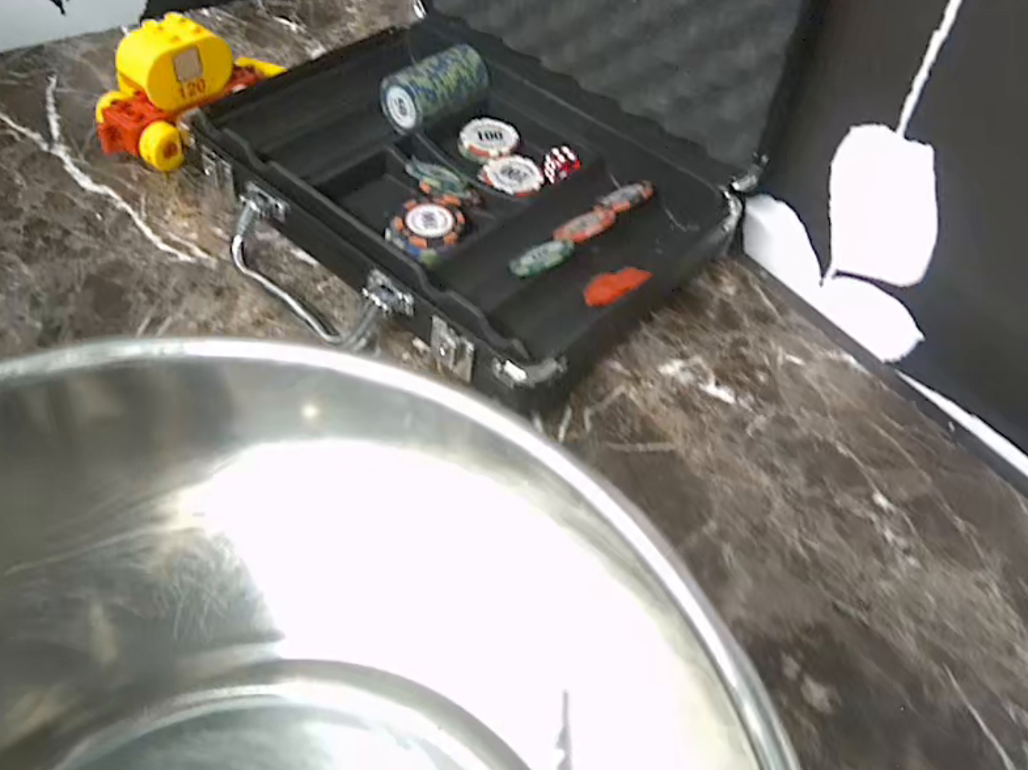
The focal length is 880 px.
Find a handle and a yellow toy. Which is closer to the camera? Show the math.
Handle: pixel (379, 304), depth ≈ 45.7 cm
Yellow toy: pixel (177, 70), depth ≈ 54.9 cm
Compare the depths: 45.7 < 54.9
Closer to the camera: handle
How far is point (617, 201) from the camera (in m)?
0.54
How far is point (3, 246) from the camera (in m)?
0.50
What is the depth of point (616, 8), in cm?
55.7
